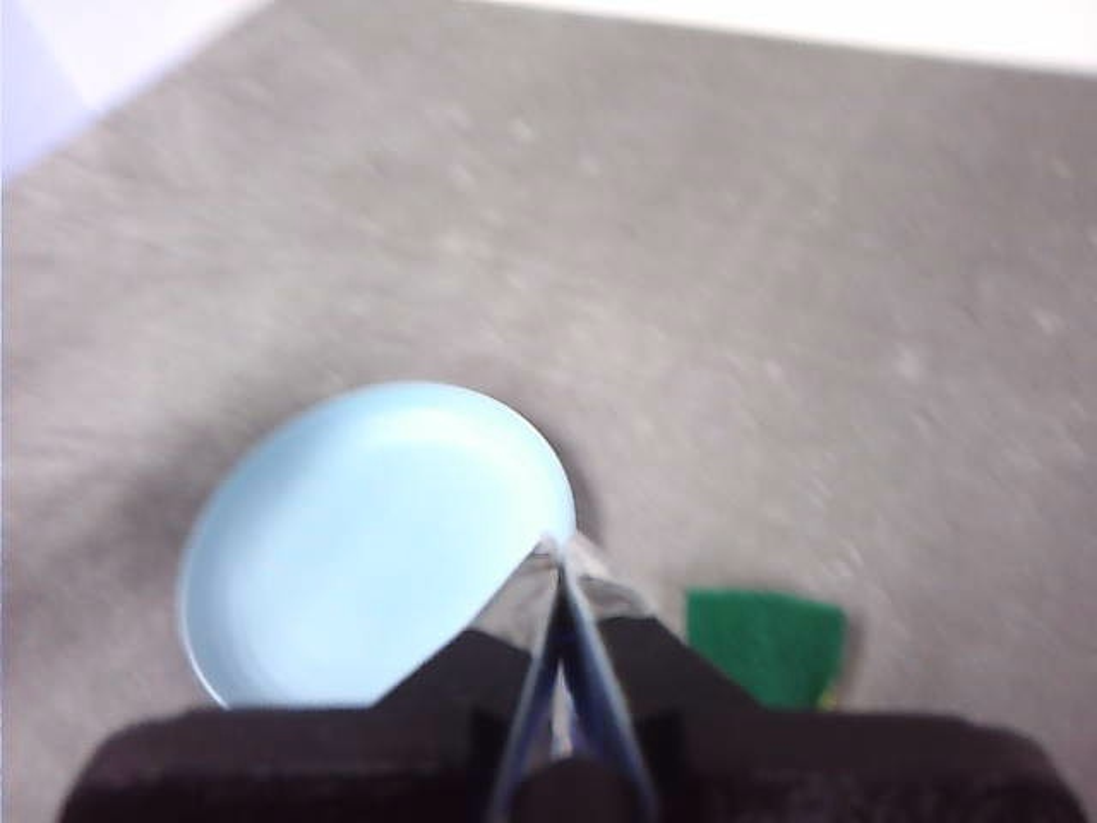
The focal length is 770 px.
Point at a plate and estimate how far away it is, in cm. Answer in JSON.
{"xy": [371, 532], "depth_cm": 41.7}
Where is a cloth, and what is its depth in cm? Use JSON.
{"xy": [768, 645], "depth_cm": 31.7}
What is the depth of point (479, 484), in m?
0.427
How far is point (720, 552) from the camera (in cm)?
38.6
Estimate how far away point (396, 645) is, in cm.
37.4
